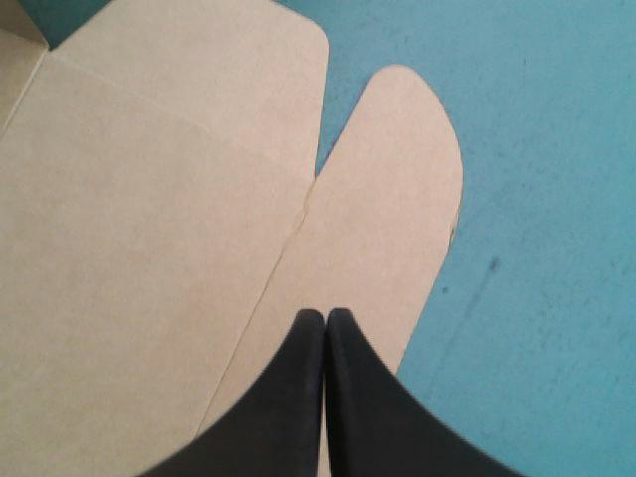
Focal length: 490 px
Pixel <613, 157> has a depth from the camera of 345 millimetres.
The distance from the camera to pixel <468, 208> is 333 millimetres.
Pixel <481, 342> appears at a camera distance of 325 millimetres.
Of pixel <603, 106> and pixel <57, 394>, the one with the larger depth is pixel <603, 106>.
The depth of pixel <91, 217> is 309 millimetres.
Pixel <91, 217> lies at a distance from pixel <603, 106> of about 353 millimetres.
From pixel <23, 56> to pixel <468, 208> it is 305 millimetres.
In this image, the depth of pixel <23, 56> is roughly 315 millimetres.
